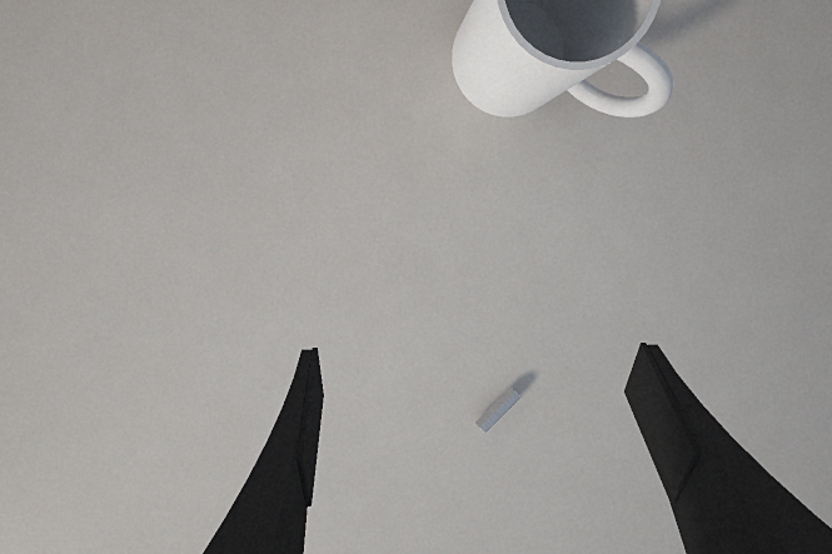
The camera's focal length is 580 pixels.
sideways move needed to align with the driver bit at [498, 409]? Right: 4.9 cm.
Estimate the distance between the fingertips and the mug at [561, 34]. 27.2 cm.
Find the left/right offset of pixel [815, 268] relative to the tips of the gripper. Right: 24.4 cm.
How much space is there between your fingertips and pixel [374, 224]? 22.7 cm.
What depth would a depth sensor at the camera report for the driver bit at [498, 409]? 35.5 cm.
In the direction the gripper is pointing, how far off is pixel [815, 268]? 20.3 cm.
